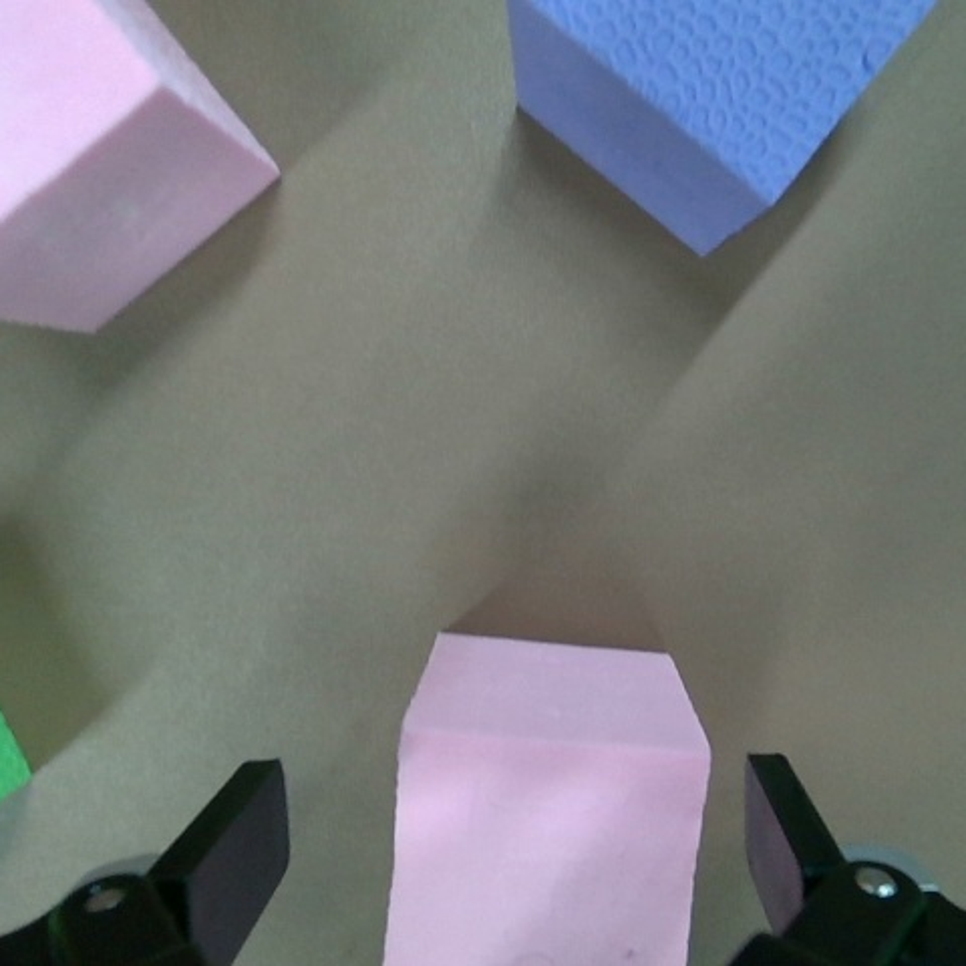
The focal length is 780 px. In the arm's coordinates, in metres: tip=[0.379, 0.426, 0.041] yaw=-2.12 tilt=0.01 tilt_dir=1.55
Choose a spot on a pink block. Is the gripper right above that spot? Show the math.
Pink block: pixel (556, 759)
Spot straight below the gripper: (516, 769)
Offset right in the picture ≈ 0.008 m
Offset up in the picture ≈ 0.011 m
Picture right, in the arm's axes = (cos(yaw), sin(yaw)) = (cos(-2.12), sin(-2.12)) = (-0.522, -0.853)
Picture up, in the arm's axes = (-sin(yaw), cos(yaw)) = (0.853, -0.522)
Move = offset right × picture right + offset up × picture up = 0.008 × (-0.522, -0.853) + 0.011 × (0.853, -0.522) = (0.005, -0.013) m
Target = tip + move = (0.379, 0.426) + (0.005, -0.013) = (0.384, 0.413) m
Length of the move = √(0.005² + (-0.013)²) = 0.014 m
Lined up (within 0.02 m)? 0.014 < 0.02, so yes
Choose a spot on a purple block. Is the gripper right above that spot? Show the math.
Purple block: pixel (699, 105)
Spot straight below the gripper: (516, 769)
Offset right in the picture ≈ 0.035 m
Offset up in the picture ≈ 0.129 m
Picture right, in the arm's axes = (cos(yaw), sin(yaw)) = (cos(-2.12), sin(-2.12)) = (-0.522, -0.853)
Picture up, in the arm's axes = (-sin(yaw), cos(yaw)) = (0.853, -0.522)
Move = offset right × picture right + offset up × picture up = 0.035 × (-0.522, -0.853) + 0.129 × (0.853, -0.522) = (0.092, -0.097) m
Target = tip + move = (0.379, 0.426) + (0.092, -0.097) = (0.471, 0.329) m
Length of the move = √(0.092² + (-0.097)²) = 0.134 m
Lined up (within 0.02 m)? 0.134 ≥ 0.02, so no
